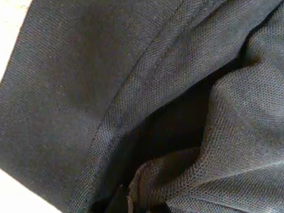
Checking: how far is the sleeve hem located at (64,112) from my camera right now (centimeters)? 12cm
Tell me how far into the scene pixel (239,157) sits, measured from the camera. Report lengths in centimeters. 11cm
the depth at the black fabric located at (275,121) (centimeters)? 11cm
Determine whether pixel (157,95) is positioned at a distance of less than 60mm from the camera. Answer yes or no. no
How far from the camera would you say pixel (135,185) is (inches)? 4in
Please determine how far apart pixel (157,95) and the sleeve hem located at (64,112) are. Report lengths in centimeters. 4cm
